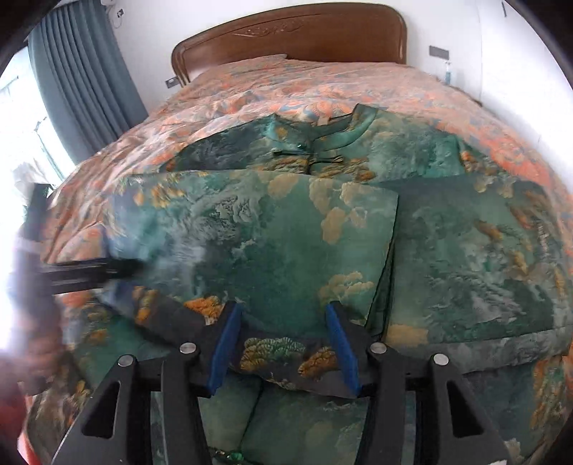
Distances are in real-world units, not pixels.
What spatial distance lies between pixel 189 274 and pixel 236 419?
94 millimetres

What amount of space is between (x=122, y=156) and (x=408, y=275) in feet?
2.533

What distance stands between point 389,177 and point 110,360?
29.1 cm

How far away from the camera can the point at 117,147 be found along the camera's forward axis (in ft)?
2.106

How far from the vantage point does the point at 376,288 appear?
0.109 meters

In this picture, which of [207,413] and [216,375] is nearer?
[216,375]

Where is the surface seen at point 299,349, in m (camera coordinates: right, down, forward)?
(0.008, 0.051, 0.100)

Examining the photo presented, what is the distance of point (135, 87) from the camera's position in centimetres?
134.1

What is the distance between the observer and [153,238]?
15.7cm

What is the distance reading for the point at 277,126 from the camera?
9.91 inches

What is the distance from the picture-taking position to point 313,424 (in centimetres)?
8.0

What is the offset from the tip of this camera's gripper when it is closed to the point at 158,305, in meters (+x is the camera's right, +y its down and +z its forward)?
(-0.087, 0.005, 0.003)

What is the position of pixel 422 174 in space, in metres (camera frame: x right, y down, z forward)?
(0.136, -0.069, 0.175)

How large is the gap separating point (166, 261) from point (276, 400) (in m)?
0.119

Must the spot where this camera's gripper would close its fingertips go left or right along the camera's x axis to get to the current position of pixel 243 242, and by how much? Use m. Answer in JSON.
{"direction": "left", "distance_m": 0.025}

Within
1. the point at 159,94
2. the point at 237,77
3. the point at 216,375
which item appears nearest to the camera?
the point at 216,375

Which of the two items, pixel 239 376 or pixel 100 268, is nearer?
pixel 239 376

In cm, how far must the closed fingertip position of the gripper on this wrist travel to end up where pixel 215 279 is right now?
4.5

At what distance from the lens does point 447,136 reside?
18.5 cm

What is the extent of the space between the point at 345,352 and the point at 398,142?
23.4cm

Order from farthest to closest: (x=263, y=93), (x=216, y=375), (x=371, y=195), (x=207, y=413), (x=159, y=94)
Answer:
(x=159, y=94), (x=263, y=93), (x=371, y=195), (x=207, y=413), (x=216, y=375)

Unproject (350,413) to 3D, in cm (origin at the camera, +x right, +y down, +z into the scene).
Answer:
(3.3, 8.1, 7.9)

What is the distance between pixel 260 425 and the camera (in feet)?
0.276

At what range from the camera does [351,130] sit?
0.821ft

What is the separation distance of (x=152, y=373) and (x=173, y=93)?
81.03 inches

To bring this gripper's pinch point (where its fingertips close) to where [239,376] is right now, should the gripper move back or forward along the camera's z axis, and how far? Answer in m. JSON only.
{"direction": "back", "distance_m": 0.026}
